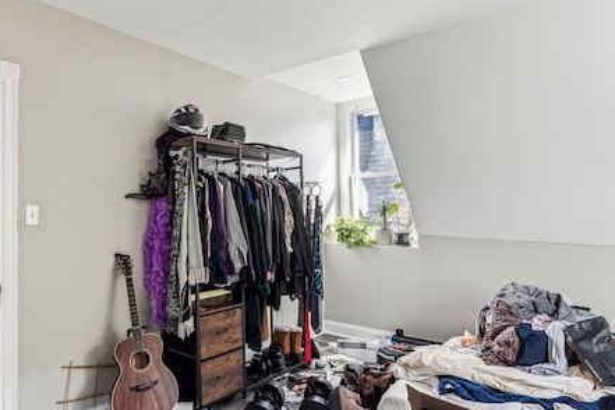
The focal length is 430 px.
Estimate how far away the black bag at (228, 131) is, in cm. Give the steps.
Opposite edges: (211, 128), (246, 135)
Real size ≈ 25.9 cm
Apparent size = √((246 - 211)² + (135 - 128)²) = 36 px
Depth = focal length × real size / apparent size = 430 × 25.9 / 36 = 309.4 cm
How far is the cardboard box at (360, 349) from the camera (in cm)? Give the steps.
Opposite edges: (337, 348), (377, 352)
Real size ≈ 34.6 cm
Apparent size = √((377 - 337)² + (352 - 348)²) = 40 px
Depth = focal length × real size / apparent size = 430 × 34.6 / 40 = 371.9 cm
